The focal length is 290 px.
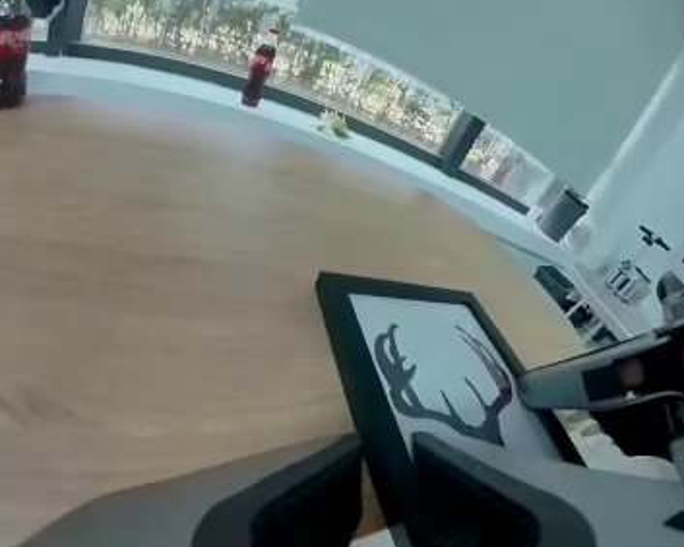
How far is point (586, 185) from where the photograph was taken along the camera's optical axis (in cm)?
139.8

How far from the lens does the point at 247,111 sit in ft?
2.71

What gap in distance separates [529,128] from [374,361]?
1526 millimetres

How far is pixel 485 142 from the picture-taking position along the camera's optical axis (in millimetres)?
1346

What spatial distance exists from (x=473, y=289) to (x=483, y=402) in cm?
16.3

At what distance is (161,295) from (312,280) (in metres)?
0.10

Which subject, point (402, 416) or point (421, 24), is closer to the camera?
point (402, 416)

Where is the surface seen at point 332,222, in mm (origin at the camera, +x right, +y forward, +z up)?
(-10, 293, 51)

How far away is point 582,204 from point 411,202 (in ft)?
5.00

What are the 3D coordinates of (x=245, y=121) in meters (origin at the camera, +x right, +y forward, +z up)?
(-0.300, 0.838, 0.459)

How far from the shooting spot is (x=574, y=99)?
3.473 ft

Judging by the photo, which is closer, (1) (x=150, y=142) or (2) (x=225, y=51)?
(1) (x=150, y=142)

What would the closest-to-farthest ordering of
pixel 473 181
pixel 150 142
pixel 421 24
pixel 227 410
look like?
pixel 227 410
pixel 150 142
pixel 421 24
pixel 473 181

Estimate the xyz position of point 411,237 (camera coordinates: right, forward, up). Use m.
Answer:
(0.082, 0.340, 0.043)

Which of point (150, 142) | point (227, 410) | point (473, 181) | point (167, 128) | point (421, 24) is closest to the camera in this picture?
point (227, 410)

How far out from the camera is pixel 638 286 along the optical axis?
1371mm

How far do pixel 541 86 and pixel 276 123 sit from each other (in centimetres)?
116.4

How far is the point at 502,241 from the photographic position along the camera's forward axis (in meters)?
1.29

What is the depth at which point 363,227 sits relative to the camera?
30.8cm

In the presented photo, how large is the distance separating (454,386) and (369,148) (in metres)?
1.04

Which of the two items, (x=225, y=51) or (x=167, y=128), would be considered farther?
(x=225, y=51)

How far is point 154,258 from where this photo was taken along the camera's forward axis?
0.555 ft

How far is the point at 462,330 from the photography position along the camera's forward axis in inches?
8.26
